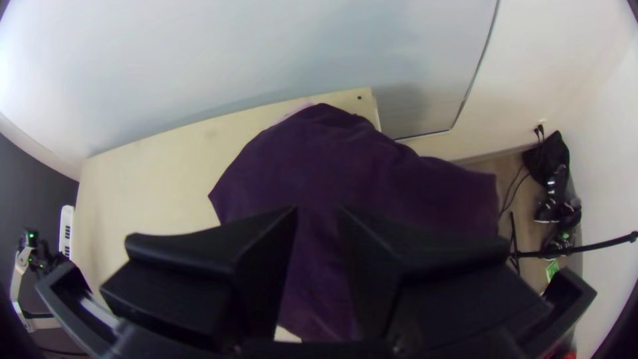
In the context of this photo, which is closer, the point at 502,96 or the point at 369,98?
the point at 369,98

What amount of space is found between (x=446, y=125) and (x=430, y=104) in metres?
0.17

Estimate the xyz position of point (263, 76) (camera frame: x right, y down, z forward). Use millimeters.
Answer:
(-113, -152, 434)

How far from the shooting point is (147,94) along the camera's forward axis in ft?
1.37

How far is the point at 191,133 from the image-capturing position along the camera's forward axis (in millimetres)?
438

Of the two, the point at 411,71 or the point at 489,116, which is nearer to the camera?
the point at 411,71

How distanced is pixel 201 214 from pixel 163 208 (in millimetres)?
120

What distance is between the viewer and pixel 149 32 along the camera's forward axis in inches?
11.04

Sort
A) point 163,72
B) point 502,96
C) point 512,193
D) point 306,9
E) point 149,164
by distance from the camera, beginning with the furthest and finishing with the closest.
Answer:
point 512,193 → point 502,96 → point 149,164 → point 163,72 → point 306,9

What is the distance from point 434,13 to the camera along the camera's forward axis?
0.31 meters

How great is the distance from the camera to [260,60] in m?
0.39

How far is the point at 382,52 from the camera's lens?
1.295 feet

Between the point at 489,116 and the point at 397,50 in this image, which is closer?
the point at 397,50

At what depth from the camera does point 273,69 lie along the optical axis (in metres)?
0.42

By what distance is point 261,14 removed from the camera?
1.006 ft

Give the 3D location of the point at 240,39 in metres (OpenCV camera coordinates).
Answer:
(-0.136, -0.195, 0.345)

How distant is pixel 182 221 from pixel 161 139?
9.18 inches

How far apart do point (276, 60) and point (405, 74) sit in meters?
0.27

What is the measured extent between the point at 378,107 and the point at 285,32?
1.023ft

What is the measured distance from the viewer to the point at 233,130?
15.98 inches

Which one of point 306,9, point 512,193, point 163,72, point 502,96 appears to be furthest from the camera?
point 512,193

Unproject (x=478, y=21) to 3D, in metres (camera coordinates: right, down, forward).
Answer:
(0.304, -0.251, 0.305)

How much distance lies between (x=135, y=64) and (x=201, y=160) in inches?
10.31
